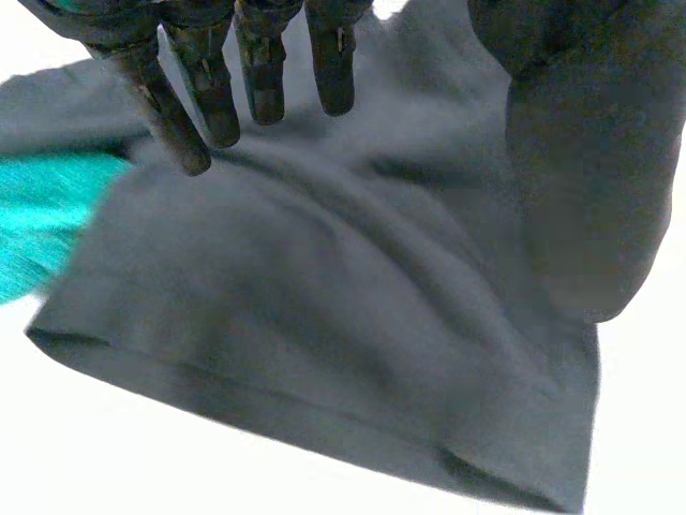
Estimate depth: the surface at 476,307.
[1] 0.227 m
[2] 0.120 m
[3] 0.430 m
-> 1
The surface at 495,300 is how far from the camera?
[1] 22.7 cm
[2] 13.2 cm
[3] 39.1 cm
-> 1
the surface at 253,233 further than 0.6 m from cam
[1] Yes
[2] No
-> 2
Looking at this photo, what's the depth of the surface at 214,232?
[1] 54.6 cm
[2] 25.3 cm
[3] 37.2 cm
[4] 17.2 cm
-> 2
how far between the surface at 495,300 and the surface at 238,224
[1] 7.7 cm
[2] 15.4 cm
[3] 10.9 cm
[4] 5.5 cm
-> 2
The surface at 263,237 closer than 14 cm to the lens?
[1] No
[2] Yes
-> 1
